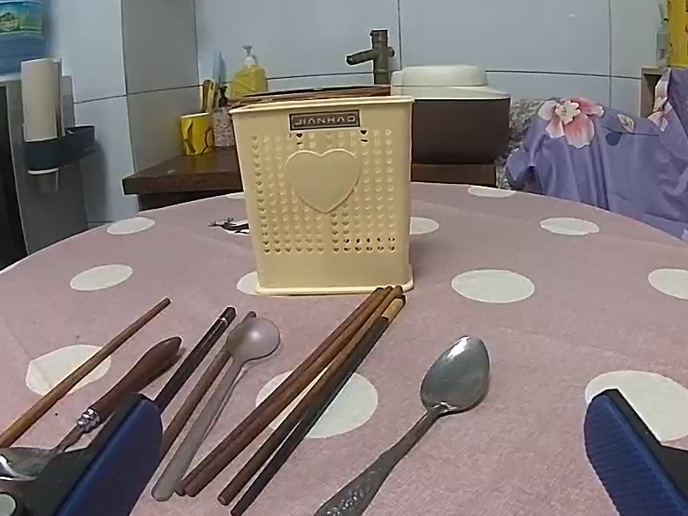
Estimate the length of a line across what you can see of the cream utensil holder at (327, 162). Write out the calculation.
Physical span ≈ 12.9 cm
Edges: (244, 195), (409, 193)
Span in pixels = sqrt((409 - 244)^2 + (195 - 193)^2) = 165 px
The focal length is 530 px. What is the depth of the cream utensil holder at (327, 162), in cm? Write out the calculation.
Depth = focal length * physical span / span in pixels = 530 * 12.9 / 165 = 41.4 cm
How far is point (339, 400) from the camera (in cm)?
28.8
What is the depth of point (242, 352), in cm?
32.7
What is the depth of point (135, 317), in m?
0.399
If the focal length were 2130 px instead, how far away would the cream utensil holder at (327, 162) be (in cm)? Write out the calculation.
Depth = focal length * physical span / span in pixels = 2130 * 12.9 / 165 = 166.5 cm
